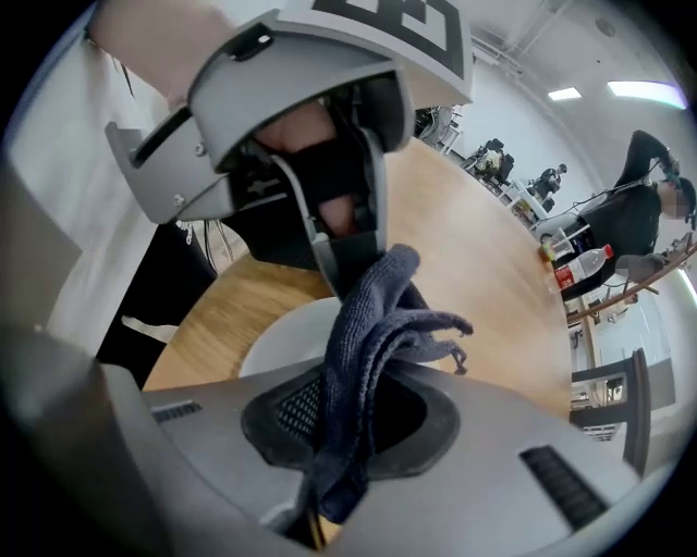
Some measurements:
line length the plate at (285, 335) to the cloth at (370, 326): 2.5 inches
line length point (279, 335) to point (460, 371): 6.6 inches
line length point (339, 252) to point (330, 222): 0.5 inches
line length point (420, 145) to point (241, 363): 25.7 inches
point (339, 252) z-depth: 2.7 inches
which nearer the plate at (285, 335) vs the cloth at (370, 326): The cloth
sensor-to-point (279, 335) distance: 4.2 inches
